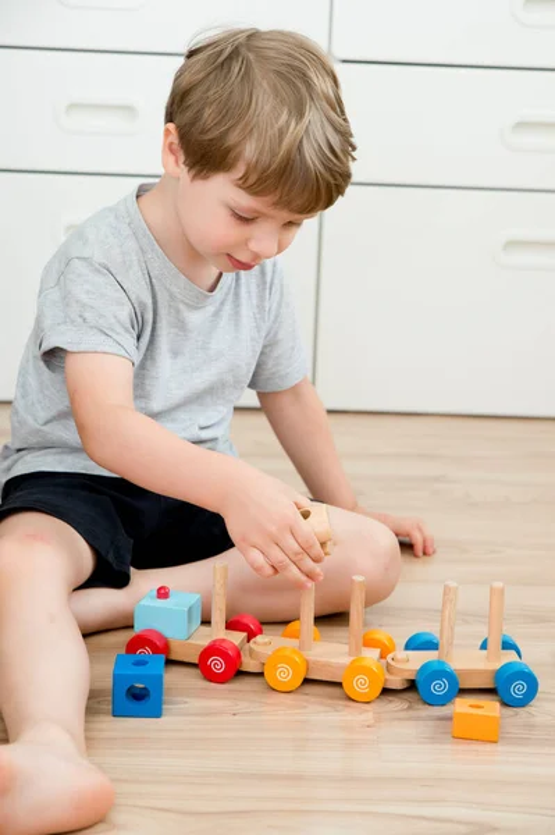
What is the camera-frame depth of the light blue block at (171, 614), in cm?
180.9
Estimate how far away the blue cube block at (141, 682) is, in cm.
170.2
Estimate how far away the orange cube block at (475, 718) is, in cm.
169.1
